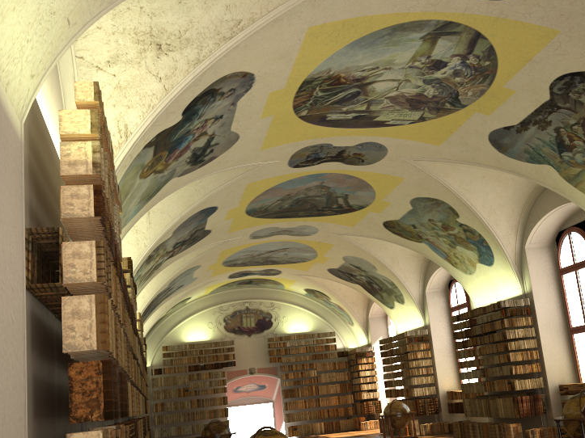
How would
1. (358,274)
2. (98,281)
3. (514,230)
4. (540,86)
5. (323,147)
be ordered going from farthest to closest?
1. (358,274)
2. (514,230)
3. (323,147)
4. (540,86)
5. (98,281)

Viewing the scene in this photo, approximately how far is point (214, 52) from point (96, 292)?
15.1 ft

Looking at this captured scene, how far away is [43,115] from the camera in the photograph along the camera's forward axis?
7.78 m

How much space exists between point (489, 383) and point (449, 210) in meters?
5.10

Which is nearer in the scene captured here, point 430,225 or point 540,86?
point 540,86

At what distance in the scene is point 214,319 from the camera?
35543 millimetres

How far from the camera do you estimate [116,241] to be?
28.7 ft

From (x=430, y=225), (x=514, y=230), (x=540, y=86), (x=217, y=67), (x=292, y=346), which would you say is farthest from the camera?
(x=292, y=346)

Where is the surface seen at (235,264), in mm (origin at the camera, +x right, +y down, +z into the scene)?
(-2327, 1888, 29646)

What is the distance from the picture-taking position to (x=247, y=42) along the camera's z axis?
10.3 meters

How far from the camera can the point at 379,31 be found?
38.1 ft

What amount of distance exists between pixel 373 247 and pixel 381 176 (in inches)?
287

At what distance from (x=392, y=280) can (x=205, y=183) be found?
41.4 feet

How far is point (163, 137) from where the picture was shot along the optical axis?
11.4 metres

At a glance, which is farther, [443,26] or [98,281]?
[443,26]

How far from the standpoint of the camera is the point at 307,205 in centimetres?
2191

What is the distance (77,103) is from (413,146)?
11503 millimetres

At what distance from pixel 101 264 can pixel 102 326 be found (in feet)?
1.72

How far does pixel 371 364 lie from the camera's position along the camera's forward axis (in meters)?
34.1

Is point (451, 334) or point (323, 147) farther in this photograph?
point (451, 334)

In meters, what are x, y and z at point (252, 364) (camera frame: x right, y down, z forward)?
(-1.95, 7.19, 35.28)

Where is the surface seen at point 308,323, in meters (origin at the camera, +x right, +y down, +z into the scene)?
(0.83, 5.32, 36.32)

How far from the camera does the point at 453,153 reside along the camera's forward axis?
1688 centimetres
